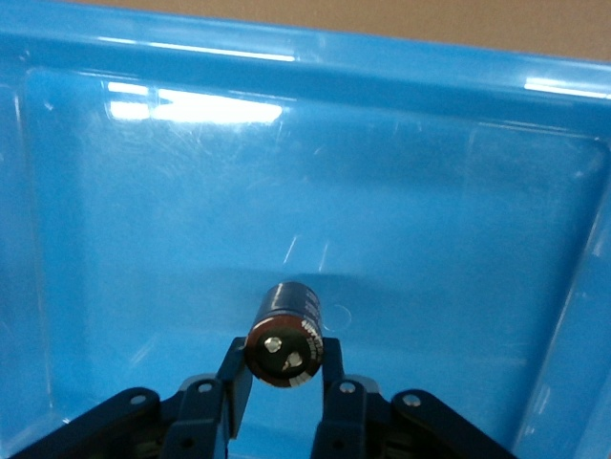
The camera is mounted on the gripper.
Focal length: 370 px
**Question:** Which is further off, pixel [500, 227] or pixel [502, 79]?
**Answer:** Pixel [500, 227] is further.

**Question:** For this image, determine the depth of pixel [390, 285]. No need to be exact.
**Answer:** Pixel [390, 285] sits about 19 cm away.

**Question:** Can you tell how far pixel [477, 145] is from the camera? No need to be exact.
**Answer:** 17 cm or so.

